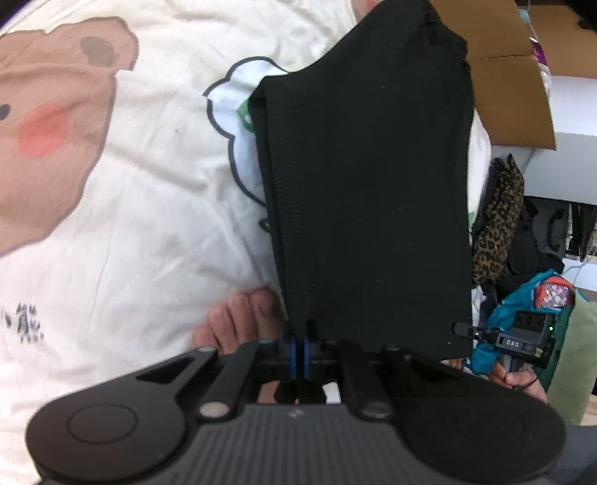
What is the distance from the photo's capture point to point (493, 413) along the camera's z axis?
1.79 inches

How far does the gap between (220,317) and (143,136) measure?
0.480ft

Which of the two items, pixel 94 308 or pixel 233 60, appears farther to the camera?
pixel 233 60

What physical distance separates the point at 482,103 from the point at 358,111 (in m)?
0.571

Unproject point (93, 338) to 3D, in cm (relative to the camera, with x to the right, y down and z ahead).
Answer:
(-14.8, 5.8, 15.3)

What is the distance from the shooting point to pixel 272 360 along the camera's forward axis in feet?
0.313

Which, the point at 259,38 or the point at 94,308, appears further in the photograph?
the point at 259,38

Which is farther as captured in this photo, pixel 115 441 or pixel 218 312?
pixel 218 312

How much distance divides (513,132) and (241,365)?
821 mm

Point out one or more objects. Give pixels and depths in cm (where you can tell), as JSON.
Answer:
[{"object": "cardboard box", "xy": [511, 85]}, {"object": "black garment", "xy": [369, 193]}, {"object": "cream bedcover", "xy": [130, 208], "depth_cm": 16.7}]

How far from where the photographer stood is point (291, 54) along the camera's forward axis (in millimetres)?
219

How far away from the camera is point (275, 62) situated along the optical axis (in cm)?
21.1

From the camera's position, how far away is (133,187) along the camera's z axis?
0.544ft

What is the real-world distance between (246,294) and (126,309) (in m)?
0.095

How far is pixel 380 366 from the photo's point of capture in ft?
0.284

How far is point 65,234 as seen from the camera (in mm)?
140

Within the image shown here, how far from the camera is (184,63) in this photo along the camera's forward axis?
164 millimetres

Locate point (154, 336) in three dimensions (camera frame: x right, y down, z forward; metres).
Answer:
(-0.107, 0.059, 0.182)
